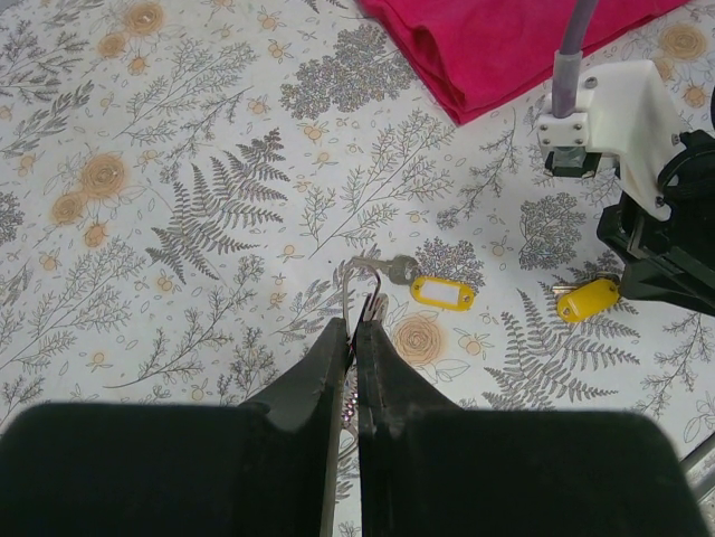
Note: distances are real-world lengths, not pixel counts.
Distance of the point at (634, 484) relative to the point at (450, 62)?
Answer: 38.5 cm
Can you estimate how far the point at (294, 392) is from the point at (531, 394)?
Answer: 28.5 cm
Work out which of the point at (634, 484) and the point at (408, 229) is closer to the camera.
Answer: the point at (634, 484)
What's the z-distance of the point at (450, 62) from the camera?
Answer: 35.9 cm
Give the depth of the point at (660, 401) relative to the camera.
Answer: 31.5 cm
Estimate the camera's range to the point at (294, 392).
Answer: 8.3 cm
